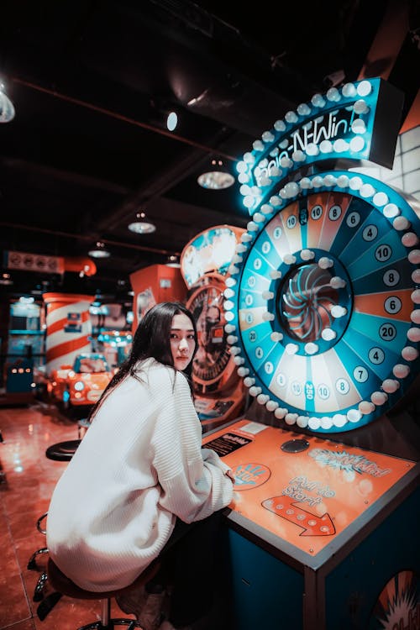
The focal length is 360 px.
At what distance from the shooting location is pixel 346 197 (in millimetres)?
1844

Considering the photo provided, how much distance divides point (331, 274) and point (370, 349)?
0.45 meters

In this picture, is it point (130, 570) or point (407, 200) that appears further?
point (407, 200)

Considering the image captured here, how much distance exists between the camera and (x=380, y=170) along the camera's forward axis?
232 centimetres

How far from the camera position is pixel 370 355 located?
5.60 ft

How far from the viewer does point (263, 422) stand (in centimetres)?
230

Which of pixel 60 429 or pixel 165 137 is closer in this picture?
pixel 165 137

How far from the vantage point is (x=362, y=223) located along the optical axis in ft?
5.81

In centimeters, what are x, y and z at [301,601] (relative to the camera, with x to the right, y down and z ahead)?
(29, 90, 112)

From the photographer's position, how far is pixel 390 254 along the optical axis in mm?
1654

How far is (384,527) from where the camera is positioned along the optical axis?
51.9 inches

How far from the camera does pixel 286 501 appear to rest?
1.40 metres

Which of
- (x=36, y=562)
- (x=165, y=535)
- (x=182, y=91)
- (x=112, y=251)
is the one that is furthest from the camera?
(x=112, y=251)

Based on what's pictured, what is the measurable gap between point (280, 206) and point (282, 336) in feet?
2.64

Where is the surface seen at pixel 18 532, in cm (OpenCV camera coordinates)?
(-168, 192, 313)

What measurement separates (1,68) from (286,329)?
335cm

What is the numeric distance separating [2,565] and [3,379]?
34.4ft

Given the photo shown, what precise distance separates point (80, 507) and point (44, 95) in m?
5.17

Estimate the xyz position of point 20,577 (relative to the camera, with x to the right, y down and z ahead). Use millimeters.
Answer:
(-1360, 1885, 2559)

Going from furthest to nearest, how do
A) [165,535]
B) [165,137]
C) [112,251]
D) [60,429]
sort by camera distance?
[112,251], [60,429], [165,137], [165,535]

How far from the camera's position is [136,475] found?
1.36 meters

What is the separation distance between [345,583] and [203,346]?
2323 mm
